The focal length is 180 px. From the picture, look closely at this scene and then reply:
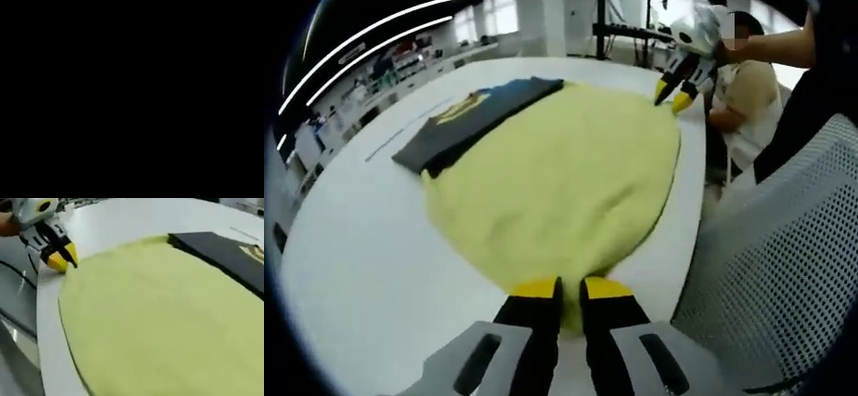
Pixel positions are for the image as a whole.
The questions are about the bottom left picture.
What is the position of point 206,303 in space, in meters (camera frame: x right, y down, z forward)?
(0.086, 0.004, 0.200)

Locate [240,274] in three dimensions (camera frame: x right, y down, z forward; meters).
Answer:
(0.160, -0.044, 0.244)

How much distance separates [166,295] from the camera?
0.715 feet

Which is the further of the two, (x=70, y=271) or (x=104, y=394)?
(x=70, y=271)

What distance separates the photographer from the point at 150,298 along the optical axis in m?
0.217

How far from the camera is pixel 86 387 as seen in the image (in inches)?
5.31

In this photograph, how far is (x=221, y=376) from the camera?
0.123m

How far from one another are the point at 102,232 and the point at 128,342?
418mm

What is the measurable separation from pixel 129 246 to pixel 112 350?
256mm

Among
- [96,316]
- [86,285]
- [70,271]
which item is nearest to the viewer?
[96,316]

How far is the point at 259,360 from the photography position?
0.422ft

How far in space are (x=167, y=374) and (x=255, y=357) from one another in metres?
0.087

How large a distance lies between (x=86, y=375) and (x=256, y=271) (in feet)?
0.959

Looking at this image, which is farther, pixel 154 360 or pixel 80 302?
pixel 80 302

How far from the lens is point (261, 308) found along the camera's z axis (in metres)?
0.186

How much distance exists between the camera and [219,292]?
21.5 cm

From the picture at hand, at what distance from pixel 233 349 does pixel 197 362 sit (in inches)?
1.56

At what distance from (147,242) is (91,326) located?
24.1 centimetres

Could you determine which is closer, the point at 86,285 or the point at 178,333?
the point at 178,333

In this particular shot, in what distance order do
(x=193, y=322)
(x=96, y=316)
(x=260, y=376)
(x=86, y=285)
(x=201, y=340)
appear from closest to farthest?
(x=260, y=376) < (x=201, y=340) < (x=193, y=322) < (x=96, y=316) < (x=86, y=285)

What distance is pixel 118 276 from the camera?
0.884 feet

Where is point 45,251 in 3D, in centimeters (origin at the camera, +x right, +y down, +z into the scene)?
(-15.5, -9.1, 29.8)

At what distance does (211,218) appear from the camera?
2.090 feet
